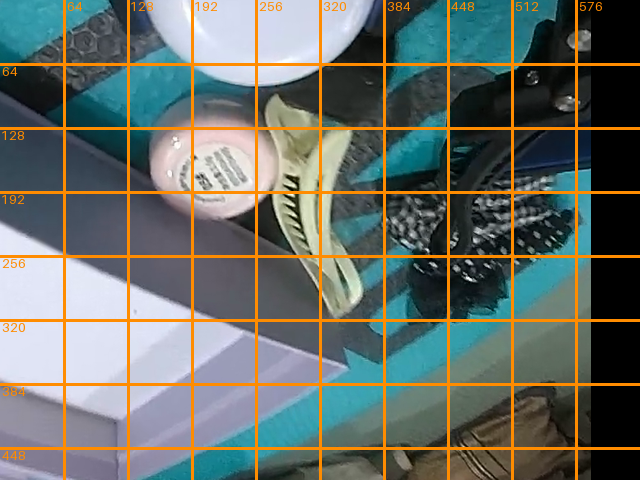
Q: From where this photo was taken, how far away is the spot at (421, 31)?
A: 0.186 meters
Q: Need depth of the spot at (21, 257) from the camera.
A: 0.224 meters
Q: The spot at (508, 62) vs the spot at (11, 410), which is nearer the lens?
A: the spot at (508, 62)
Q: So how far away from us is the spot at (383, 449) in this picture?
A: 0.538 meters
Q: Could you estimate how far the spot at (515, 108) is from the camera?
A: 0.131 meters
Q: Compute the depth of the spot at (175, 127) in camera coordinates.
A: 0.176 meters
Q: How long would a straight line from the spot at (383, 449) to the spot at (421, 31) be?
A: 0.481 meters
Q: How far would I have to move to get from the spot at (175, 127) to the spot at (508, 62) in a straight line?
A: 0.147 meters
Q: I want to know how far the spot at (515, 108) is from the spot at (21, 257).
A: 0.223 meters
